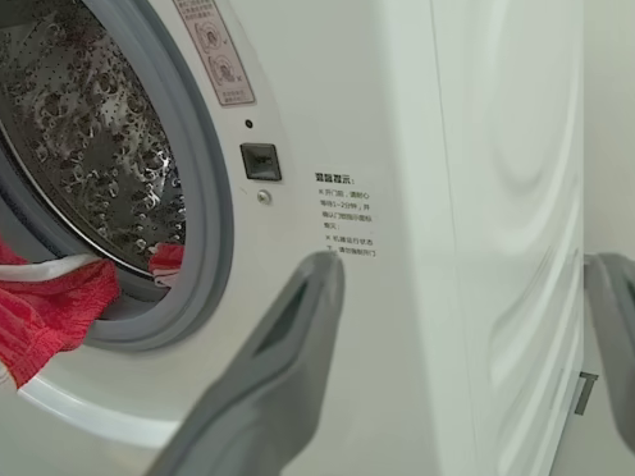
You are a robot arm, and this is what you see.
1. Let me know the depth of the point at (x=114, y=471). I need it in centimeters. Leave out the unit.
55.3
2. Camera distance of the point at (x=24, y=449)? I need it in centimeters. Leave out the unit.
62.0
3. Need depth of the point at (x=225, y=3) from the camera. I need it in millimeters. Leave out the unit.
317
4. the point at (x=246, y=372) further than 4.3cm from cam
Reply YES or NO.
YES
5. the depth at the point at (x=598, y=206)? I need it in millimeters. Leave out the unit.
868
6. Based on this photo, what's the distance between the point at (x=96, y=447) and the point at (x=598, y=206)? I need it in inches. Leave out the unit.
27.5
